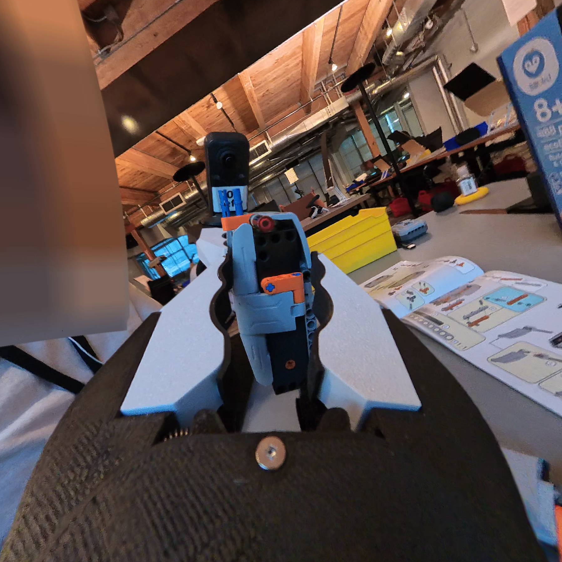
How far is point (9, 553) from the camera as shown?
41 mm

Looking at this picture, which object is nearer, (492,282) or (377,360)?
(377,360)

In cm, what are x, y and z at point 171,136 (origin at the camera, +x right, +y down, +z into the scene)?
(-217.0, -286.4, 490.3)

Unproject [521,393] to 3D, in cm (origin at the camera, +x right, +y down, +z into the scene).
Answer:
(16.3, 7.7, 17.8)

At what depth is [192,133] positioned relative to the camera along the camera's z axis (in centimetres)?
463.8

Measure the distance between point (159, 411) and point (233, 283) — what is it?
0.077 meters

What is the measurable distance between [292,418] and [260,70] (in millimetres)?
5662

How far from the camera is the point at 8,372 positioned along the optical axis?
0.802 feet

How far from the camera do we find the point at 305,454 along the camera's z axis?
0.051 meters

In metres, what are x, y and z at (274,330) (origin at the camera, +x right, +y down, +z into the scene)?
(-0.004, 0.028, 0.145)

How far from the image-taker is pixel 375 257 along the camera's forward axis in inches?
23.21

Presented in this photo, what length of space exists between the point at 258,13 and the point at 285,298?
3.727 metres

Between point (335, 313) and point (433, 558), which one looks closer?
point (433, 558)

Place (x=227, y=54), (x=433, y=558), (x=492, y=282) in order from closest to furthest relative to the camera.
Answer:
(x=433, y=558) → (x=492, y=282) → (x=227, y=54)

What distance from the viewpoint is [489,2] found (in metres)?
4.332

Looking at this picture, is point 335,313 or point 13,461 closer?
point 335,313

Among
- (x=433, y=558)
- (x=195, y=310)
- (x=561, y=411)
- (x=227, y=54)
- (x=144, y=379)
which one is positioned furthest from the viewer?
(x=227, y=54)

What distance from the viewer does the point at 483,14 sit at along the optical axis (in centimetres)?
450.1

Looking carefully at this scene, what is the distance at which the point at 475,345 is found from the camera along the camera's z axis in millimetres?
230

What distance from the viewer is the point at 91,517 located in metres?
0.042

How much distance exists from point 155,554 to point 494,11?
7292mm

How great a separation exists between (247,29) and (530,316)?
12.209 ft

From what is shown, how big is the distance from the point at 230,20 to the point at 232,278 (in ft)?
12.005
